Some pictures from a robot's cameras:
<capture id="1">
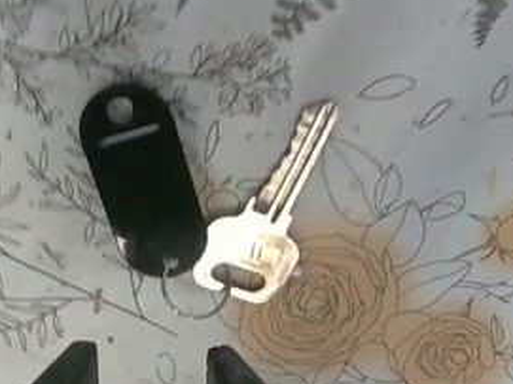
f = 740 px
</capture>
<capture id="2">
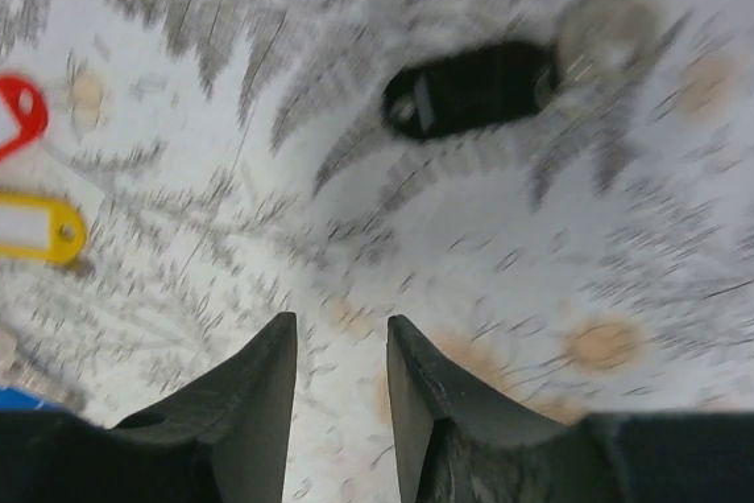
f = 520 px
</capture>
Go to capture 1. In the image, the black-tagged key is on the left.
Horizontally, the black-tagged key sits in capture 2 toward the right.
